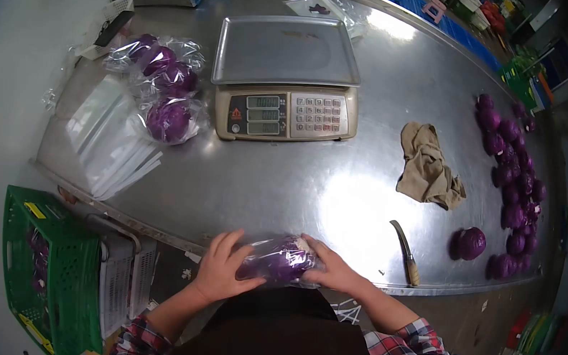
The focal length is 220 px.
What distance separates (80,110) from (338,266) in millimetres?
912

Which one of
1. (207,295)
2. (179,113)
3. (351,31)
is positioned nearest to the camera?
(207,295)

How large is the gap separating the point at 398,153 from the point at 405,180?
0.08m

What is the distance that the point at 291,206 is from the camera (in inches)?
19.70

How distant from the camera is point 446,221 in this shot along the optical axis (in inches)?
20.73

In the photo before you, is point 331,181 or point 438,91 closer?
point 331,181

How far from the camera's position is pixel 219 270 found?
13.24 inches

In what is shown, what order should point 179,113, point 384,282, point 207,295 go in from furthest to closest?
point 384,282 → point 179,113 → point 207,295

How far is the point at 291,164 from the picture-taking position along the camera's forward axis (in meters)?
0.52

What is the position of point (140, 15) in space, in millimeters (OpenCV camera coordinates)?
(-574, -666, 570)

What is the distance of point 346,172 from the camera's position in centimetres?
52.9

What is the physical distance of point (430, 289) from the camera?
0.45 m

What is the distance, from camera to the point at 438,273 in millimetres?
490

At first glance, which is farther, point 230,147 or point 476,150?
point 476,150

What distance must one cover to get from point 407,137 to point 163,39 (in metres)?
0.79

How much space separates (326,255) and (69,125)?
0.87 m

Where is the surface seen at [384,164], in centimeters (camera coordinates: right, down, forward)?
(26.5, -3.3, 54.2)

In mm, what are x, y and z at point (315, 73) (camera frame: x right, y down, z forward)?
(75, -238, 466)

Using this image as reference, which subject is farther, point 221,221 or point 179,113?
point 221,221

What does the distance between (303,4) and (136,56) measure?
0.60 metres

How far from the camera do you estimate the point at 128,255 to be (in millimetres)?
818

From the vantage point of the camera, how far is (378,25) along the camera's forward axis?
1.54 metres

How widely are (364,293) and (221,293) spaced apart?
25.3cm
